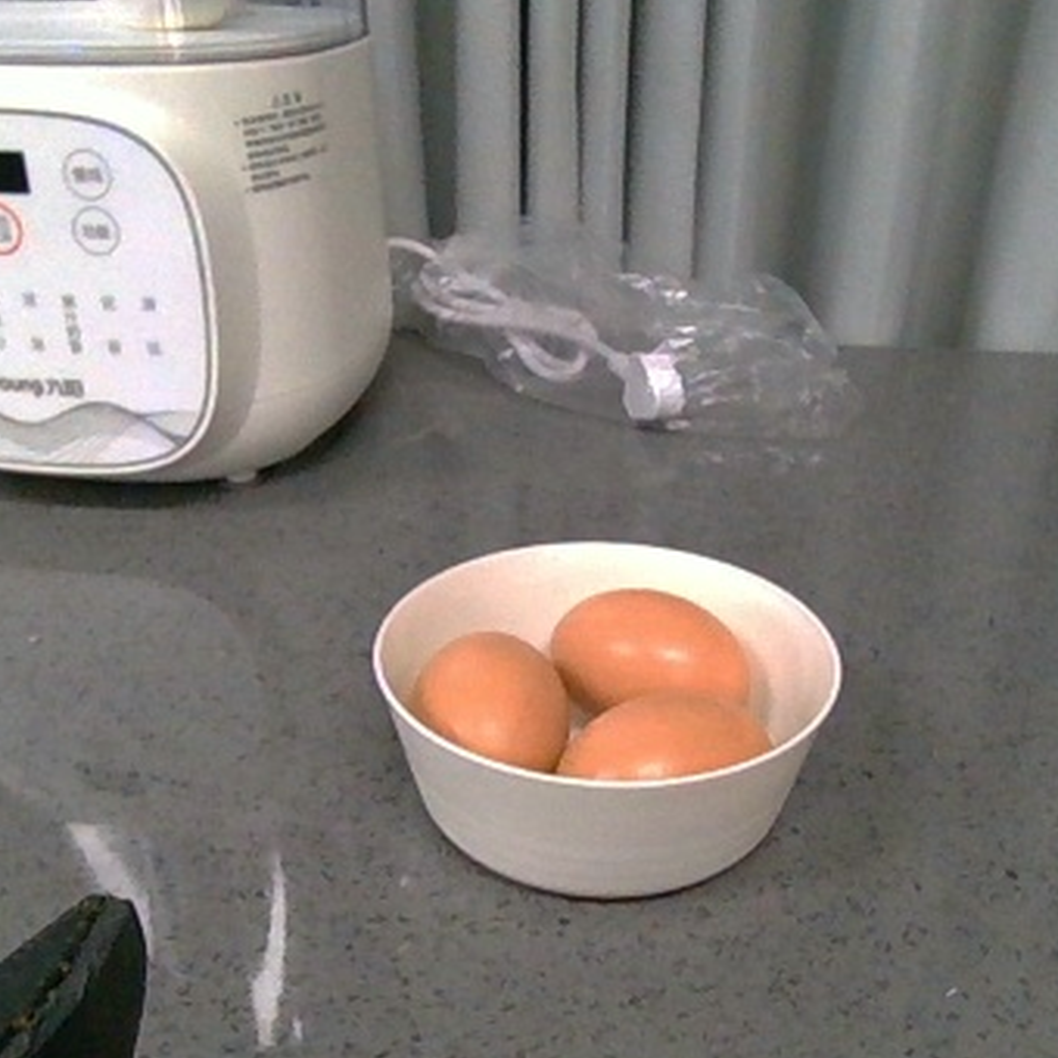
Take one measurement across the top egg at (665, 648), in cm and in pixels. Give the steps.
Physical size ≈ 5.5 cm
Edges: (549, 651), (745, 647)
Size in the image = √((745 − 549)² + (651 − 647)²) = 196 px
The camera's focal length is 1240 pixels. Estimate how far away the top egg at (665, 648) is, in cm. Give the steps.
Depth = focal length × physical size / size in the image = 1240 × 5.5 / 196 = 34.8 cm
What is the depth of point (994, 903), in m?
0.309
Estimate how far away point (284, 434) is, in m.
0.506
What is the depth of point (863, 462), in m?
0.564
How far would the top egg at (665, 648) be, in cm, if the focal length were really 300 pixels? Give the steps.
Depth = focal length × physical size / size in the image = 300 × 5.5 / 196 = 8.4 cm
